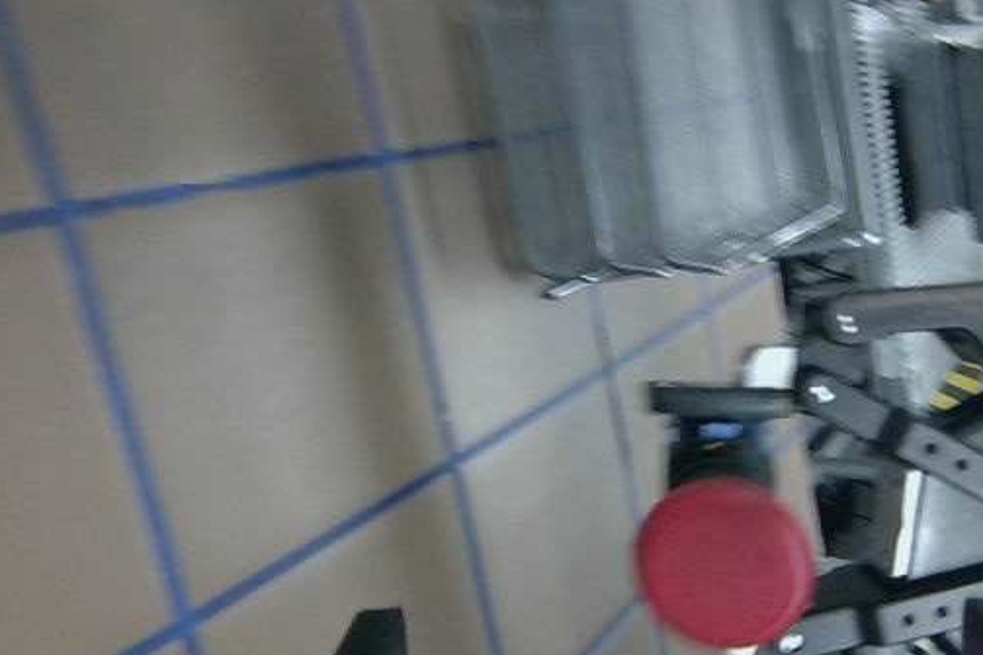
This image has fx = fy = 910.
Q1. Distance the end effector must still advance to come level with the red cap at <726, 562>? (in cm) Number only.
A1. 4.9

